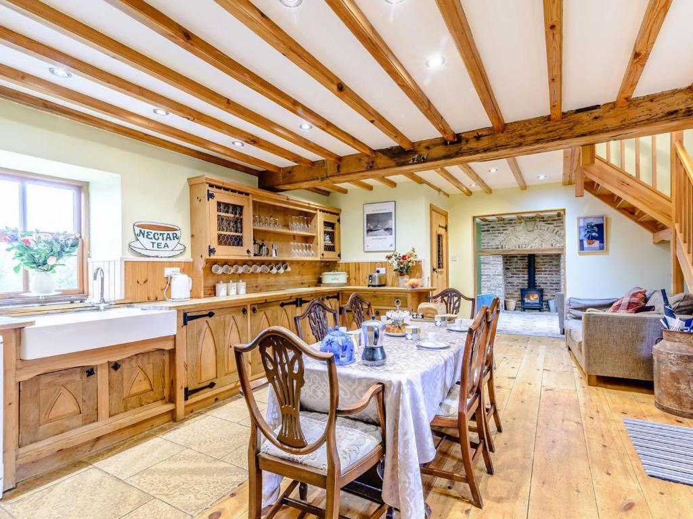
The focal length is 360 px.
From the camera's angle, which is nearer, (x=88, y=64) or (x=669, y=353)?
(x=88, y=64)

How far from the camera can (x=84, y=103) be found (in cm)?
256

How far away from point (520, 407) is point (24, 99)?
460cm

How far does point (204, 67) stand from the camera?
2.26 meters

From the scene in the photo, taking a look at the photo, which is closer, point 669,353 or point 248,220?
point 669,353

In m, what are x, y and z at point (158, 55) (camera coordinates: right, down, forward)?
(-1.12, -1.22, 2.12)

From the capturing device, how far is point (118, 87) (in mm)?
2352

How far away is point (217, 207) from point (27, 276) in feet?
5.50

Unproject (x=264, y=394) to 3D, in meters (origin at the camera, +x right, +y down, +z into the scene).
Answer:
(-0.82, 1.35, 3.57)

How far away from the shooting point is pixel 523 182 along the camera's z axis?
546cm

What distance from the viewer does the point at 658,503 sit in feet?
6.13

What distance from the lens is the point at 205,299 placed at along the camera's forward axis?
11.6ft

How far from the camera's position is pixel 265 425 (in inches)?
60.9

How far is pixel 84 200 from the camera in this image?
10.8 ft

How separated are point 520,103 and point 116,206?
3554 millimetres

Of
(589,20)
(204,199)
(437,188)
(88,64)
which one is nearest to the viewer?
(589,20)

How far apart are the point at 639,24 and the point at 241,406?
12.9 ft

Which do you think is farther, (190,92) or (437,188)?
(437,188)

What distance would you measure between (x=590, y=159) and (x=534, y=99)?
1.58 m

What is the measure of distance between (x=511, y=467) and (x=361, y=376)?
131 centimetres

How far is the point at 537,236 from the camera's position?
891 centimetres

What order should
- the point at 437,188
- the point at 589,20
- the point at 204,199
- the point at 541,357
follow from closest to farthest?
1. the point at 589,20
2. the point at 204,199
3. the point at 541,357
4. the point at 437,188

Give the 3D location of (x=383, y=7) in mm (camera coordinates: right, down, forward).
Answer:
(180, -1232, 1744)
